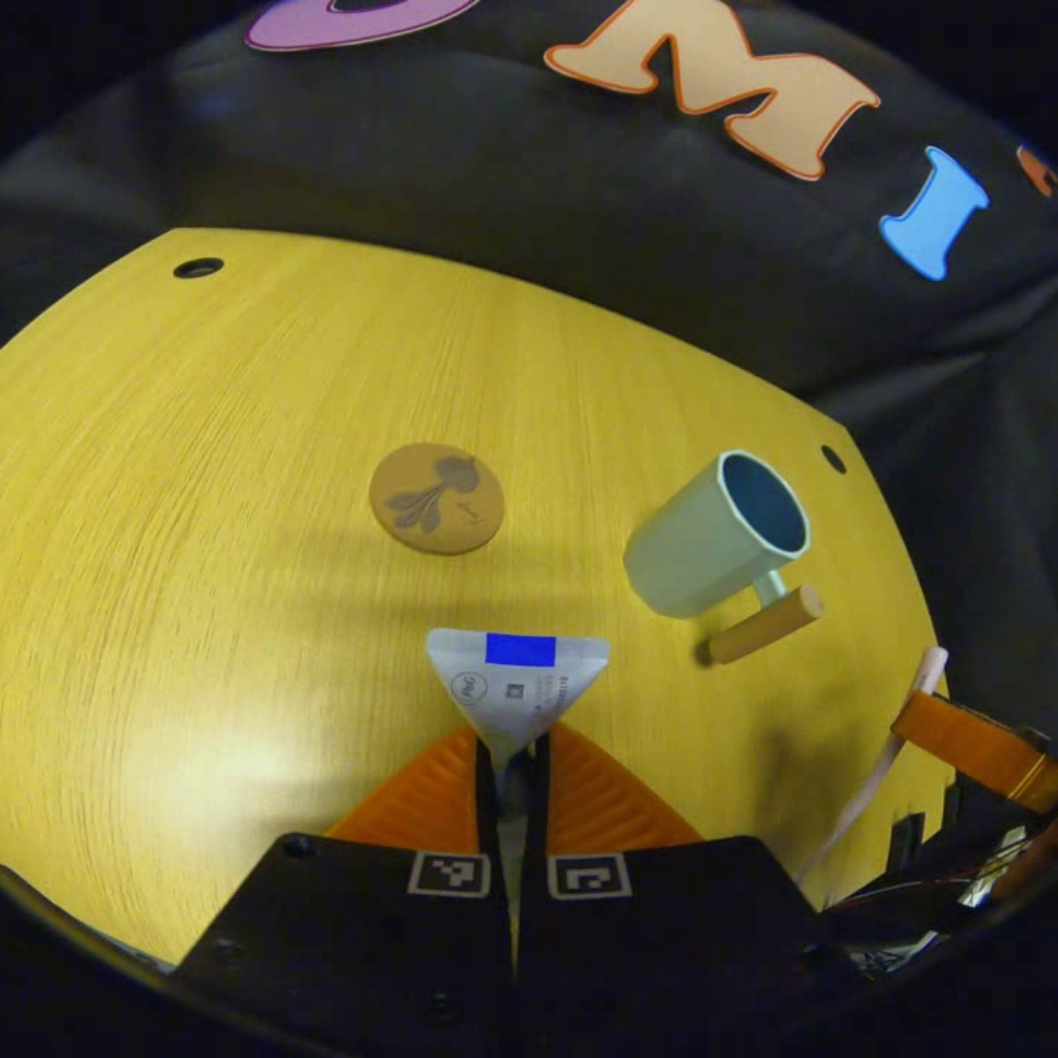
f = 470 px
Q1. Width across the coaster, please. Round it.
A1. Around 0.08 meters

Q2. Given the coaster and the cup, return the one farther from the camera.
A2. The coaster

